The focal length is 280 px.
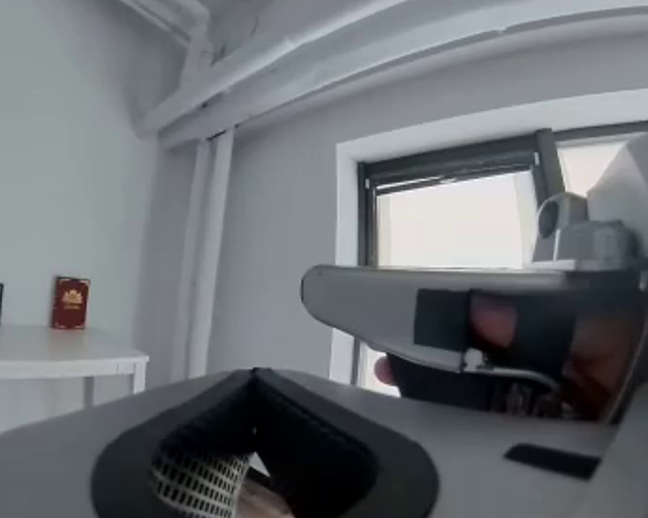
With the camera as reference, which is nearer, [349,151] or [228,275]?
[349,151]

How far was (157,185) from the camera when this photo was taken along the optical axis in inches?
61.09

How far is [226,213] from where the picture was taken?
1.638m

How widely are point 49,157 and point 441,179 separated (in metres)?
1.977

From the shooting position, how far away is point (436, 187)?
56.09 inches

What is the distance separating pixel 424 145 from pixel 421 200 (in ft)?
0.892

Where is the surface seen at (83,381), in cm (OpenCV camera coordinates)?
(-122.6, 71.6, 113.1)

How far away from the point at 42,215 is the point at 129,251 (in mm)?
535

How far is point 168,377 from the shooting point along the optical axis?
1.636 meters

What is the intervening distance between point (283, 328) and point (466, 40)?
4.912ft

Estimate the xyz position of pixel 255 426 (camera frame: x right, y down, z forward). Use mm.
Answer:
(-24, 67, 104)

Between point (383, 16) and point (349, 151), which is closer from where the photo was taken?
point (383, 16)

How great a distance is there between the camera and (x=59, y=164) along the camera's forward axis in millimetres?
991

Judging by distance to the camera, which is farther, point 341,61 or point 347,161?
point 347,161

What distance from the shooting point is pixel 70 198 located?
106.5cm

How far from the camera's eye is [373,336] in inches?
4.37

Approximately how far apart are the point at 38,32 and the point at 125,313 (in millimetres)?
1742

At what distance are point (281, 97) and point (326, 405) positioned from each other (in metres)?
1.343

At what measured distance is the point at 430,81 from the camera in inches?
44.07

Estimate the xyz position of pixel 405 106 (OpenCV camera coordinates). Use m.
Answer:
(0.387, -0.653, 1.170)

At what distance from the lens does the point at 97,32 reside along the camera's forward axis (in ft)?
3.425
